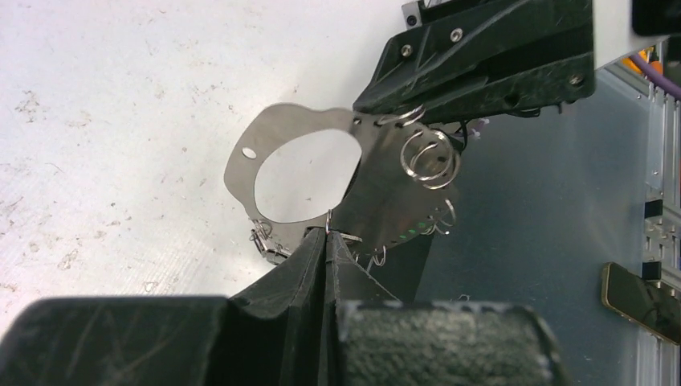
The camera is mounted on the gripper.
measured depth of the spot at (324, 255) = 128mm
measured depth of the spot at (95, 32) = 406mm
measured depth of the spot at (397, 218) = 158mm
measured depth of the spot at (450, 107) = 173mm
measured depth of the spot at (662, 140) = 680mm
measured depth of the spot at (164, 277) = 357mm
